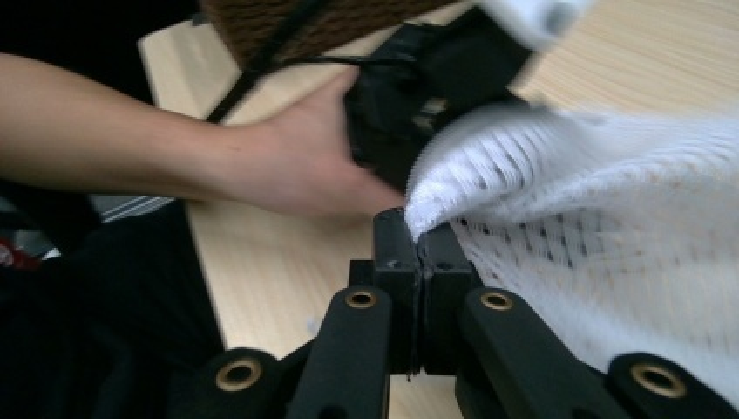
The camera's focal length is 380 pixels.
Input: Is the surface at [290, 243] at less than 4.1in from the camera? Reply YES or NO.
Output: NO
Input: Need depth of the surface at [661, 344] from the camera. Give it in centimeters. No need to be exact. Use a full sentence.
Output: The estimated depth of the surface at [661, 344] from the camera is 15cm.
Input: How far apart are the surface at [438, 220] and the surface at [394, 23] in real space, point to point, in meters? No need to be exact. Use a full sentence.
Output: The distance of the surface at [438, 220] from the surface at [394, 23] is about 0.41m.
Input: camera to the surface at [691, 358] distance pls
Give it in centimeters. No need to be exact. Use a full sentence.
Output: Relative to the camera, the surface at [691, 358] sits at a depth of 15cm.
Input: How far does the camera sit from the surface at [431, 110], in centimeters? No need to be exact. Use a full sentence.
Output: The surface at [431, 110] lies at roughly 13cm from the camera.
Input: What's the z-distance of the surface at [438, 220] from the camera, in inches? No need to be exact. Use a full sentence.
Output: From the viewpoint of this photo, the surface at [438, 220] is 4in away.
